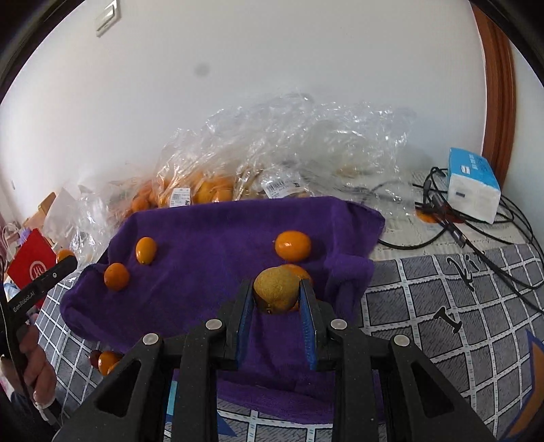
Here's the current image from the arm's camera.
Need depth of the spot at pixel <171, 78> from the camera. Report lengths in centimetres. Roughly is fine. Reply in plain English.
From the lens, the spot at pixel <171, 78> is about 29 cm away.
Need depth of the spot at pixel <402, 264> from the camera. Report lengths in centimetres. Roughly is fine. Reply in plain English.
From the lens, the spot at pixel <402, 264> is about 18 cm away.
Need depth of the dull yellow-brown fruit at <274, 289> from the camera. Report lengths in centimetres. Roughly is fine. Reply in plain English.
From the lens, the dull yellow-brown fruit at <274, 289> is about 11 cm away.
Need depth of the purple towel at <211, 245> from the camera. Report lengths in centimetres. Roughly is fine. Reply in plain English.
From the lens, the purple towel at <211, 245> is about 25 cm away.
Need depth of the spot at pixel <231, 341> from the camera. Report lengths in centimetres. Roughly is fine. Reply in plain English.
From the lens, the spot at pixel <231, 341> is about 7 cm away.
